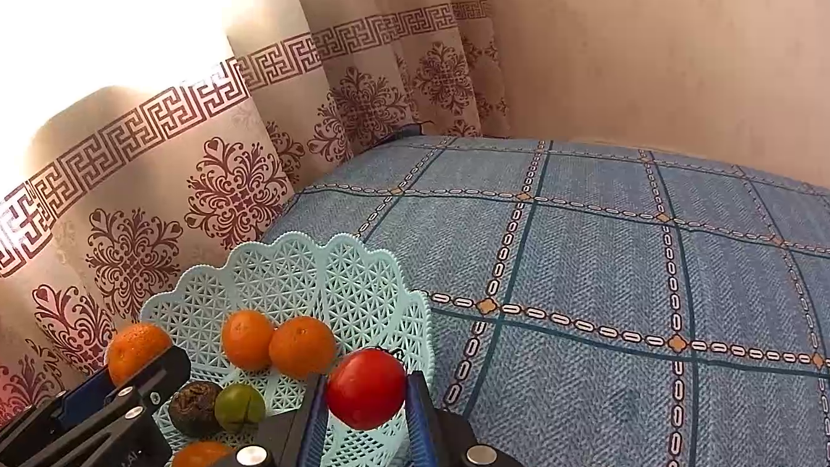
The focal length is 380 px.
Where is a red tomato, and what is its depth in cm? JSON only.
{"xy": [364, 390], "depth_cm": 10.9}
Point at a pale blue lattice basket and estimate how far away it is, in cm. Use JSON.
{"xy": [347, 284], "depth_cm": 23.8}
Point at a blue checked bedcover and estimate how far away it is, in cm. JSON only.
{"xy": [642, 315], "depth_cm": 18.8}
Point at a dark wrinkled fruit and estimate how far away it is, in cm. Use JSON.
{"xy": [192, 404], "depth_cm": 20.2}
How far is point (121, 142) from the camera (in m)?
0.31
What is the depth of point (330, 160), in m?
0.47
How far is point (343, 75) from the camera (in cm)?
51.0
